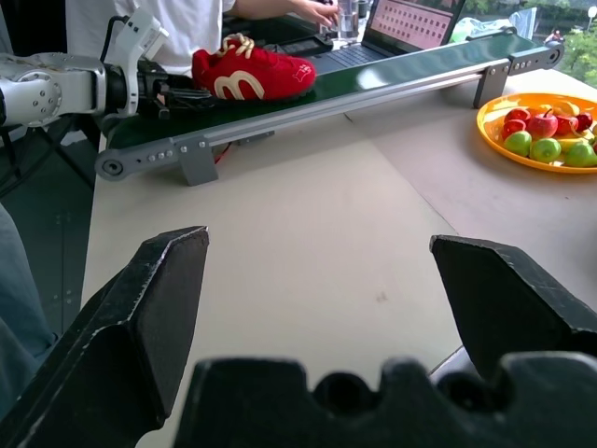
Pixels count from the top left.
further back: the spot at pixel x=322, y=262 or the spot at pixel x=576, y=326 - the spot at pixel x=322, y=262
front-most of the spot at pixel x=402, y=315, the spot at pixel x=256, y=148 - the spot at pixel x=402, y=315
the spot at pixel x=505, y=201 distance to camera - 0.408 m
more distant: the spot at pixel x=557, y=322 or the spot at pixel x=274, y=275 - the spot at pixel x=274, y=275
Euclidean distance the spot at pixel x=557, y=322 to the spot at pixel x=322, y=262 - 0.311 m
